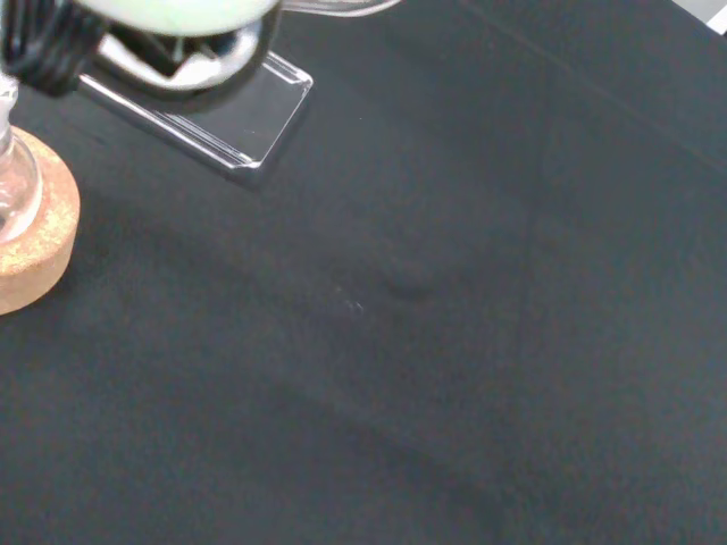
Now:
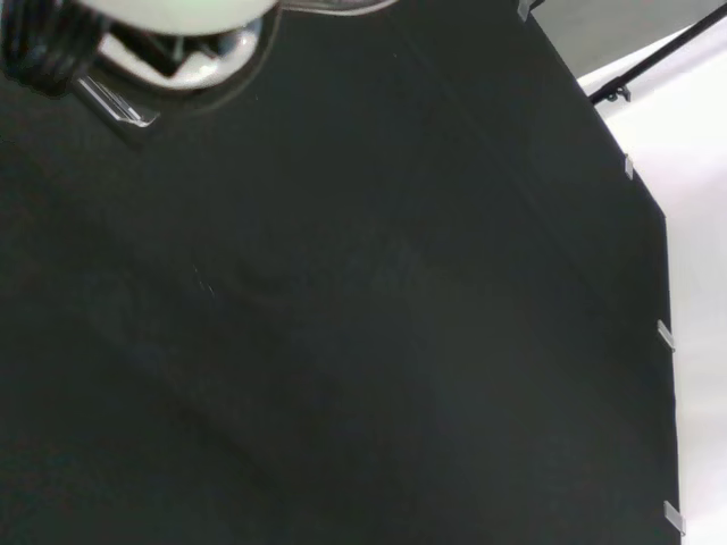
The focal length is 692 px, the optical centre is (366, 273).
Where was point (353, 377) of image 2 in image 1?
[538, 367]
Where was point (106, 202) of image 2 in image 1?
[237, 244]
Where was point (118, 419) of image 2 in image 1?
[298, 450]
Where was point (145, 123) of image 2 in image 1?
[257, 163]
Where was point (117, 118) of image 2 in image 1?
[231, 166]
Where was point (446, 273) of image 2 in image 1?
[613, 240]
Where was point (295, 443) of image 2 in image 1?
[493, 447]
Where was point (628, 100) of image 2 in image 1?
out of view
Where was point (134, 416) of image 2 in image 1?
[313, 444]
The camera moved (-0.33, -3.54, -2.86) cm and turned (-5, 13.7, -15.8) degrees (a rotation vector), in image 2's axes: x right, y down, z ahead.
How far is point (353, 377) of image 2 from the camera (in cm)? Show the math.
In image 1: (538, 367)
Lens distortion: small
Corrected for the turn = (538, 367) rotated by (5, -13.7, 15.8) degrees = (348, 324)
Shift in y = 324 - 377 = -53 px
Pixels from centre = 324 - 273 = 51 px
Depth = (focal length × move down - pixels from centre × move ahead) / shift = (692 × (-3.54) - 51 × (-2.86)) / (-53) = (-2449.68 - (-145.86)) / (-53) = -2303.82 / (-53) = 43.5 cm
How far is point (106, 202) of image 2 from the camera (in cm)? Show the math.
In image 1: (237, 244)
Lens distortion: small
Corrected for the turn = (237, 244) rotated by (5, -13.7, 15.8) degrees = (77, 118)
Shift in y = 118 - 202 = -84 px
Pixels from centre = 118 - 273 = -155 px
Depth = (focal length × move down - pixels from centre × move ahead) / shift = (692 × (-3.54) - (-155) × (-2.86)) / (-84) = (-2449.68 - 443.3) / (-84) = -2892.98 / (-84) = 34.4 cm
